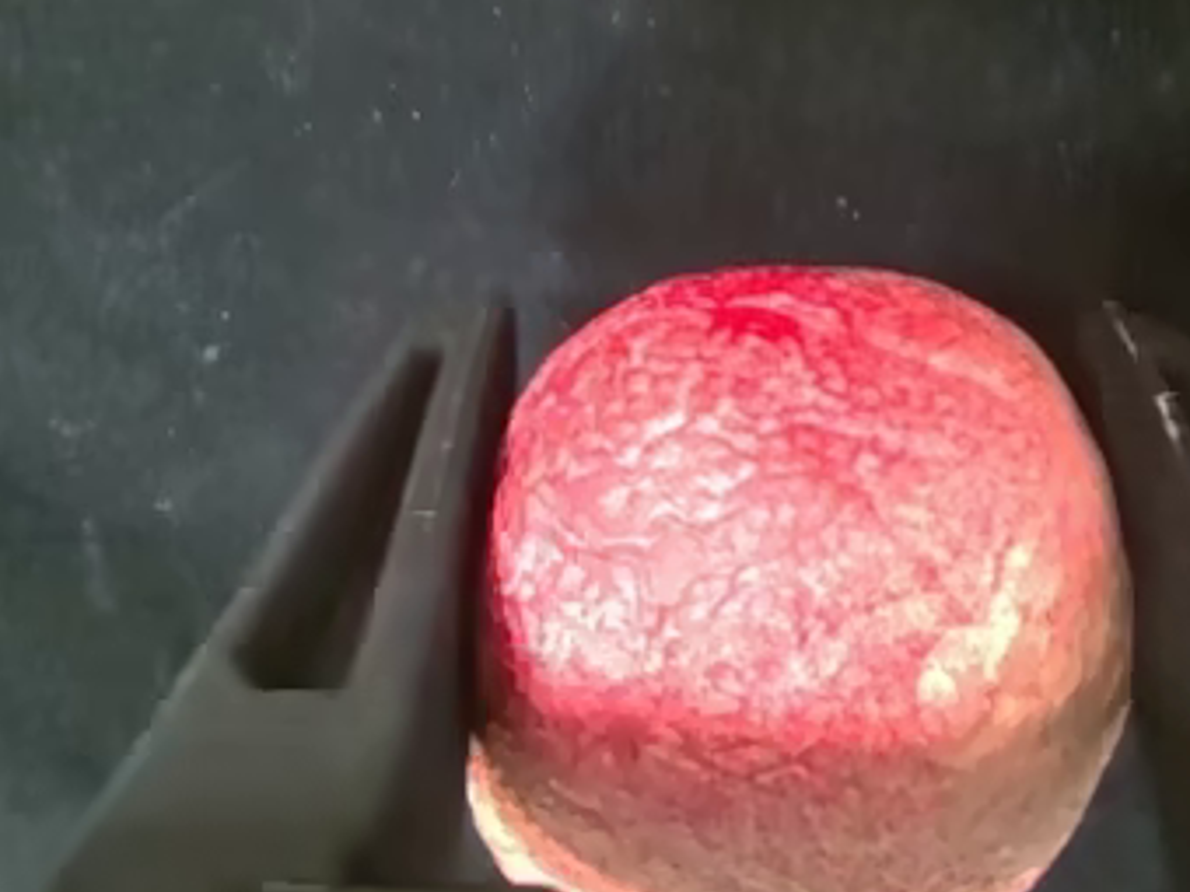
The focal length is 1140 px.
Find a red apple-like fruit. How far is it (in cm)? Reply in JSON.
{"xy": [803, 624], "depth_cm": 9.0}
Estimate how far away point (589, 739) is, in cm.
9.2
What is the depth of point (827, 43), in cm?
12.0
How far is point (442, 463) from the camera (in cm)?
10.2
